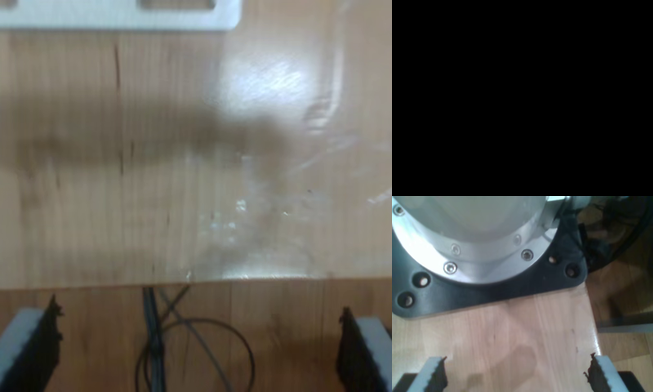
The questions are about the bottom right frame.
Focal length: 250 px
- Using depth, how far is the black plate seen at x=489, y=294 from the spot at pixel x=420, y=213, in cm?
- 7.6 cm.
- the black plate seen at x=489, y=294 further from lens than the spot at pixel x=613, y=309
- No.
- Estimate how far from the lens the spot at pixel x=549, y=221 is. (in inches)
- 6.8 in.
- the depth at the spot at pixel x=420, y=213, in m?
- 0.120 m.
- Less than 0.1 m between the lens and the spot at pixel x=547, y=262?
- No.
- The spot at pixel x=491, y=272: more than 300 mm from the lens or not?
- No.
